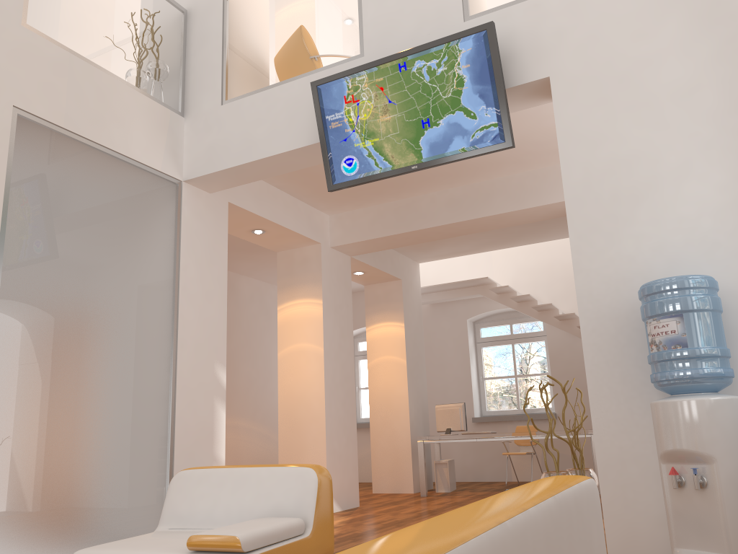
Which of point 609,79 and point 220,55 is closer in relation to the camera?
point 609,79

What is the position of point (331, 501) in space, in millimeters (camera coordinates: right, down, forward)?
(-190, 1125, 3203)

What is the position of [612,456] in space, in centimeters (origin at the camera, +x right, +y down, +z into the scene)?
(134, 99, 352)

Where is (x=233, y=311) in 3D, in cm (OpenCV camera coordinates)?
(-213, 55, 1000)

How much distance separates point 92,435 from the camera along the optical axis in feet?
14.4

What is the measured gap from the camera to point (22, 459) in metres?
3.92

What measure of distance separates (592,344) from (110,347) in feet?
10.8

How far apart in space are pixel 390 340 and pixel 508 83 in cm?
553

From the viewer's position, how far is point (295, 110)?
5.09 meters

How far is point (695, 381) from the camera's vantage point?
302 cm

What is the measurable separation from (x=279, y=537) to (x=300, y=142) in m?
3.12

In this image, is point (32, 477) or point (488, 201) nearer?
point (32, 477)

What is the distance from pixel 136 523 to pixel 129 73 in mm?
3488

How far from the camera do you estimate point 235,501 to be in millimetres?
3230

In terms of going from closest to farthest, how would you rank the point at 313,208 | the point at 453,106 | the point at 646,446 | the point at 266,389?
the point at 646,446 → the point at 453,106 → the point at 313,208 → the point at 266,389

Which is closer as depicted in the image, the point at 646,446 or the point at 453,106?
the point at 646,446

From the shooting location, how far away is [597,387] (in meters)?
3.63

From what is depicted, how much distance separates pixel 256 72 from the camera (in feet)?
17.7

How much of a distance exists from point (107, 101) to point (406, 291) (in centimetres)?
546

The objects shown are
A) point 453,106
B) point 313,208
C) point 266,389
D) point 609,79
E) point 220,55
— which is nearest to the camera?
point 609,79

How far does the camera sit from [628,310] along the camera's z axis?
3632 mm

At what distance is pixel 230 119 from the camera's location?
17.8ft

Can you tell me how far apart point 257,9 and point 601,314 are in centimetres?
390
